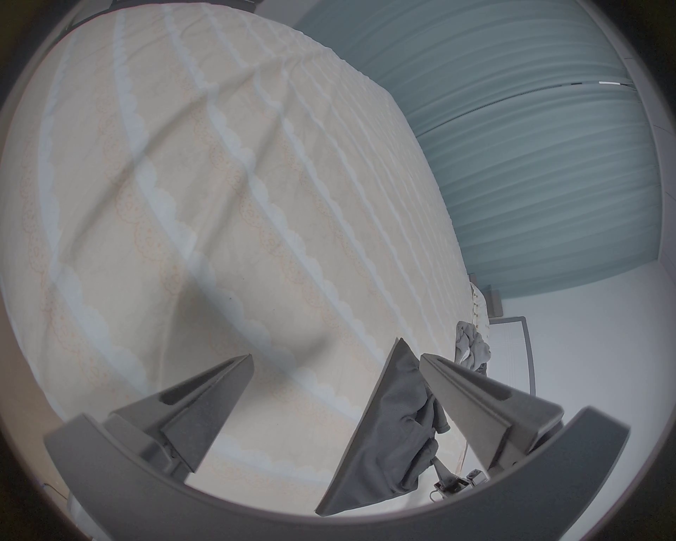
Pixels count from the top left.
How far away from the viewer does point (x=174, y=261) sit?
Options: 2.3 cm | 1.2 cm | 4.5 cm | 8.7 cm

8.7 cm

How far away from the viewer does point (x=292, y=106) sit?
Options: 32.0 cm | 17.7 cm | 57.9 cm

17.7 cm

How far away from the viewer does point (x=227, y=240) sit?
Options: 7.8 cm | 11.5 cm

11.5 cm

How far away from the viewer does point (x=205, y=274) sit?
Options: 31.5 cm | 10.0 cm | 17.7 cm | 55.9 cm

10.0 cm

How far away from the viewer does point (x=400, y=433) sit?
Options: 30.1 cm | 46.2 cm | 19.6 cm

19.6 cm

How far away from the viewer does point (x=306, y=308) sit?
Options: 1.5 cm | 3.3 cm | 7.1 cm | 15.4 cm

15.4 cm

